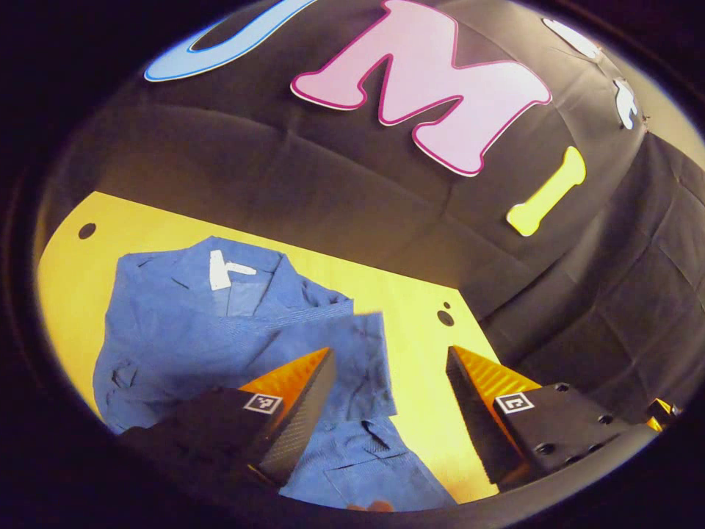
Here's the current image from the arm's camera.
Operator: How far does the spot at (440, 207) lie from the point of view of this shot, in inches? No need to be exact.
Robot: Around 16 in.
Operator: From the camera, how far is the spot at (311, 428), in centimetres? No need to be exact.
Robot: Around 9 cm.
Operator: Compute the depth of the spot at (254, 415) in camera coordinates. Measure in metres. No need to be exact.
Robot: Around 0.06 m.
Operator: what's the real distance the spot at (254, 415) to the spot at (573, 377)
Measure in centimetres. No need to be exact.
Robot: Around 89 cm.
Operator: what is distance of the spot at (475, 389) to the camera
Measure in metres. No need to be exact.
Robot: Around 0.08 m.
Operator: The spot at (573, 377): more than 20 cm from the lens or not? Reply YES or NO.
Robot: YES.
